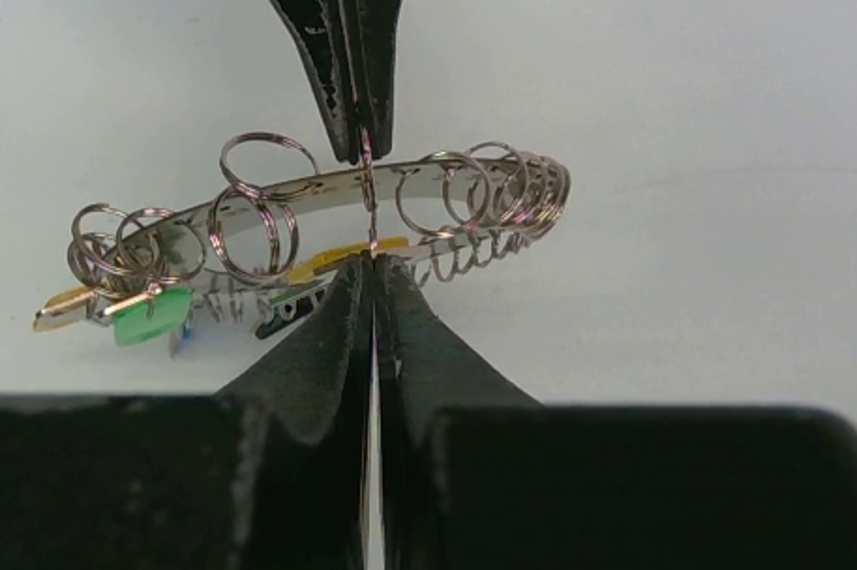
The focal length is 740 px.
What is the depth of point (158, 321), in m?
0.206
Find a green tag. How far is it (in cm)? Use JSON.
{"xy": [156, 317], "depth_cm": 20.4}
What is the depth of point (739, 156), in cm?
49.5
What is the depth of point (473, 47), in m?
0.450
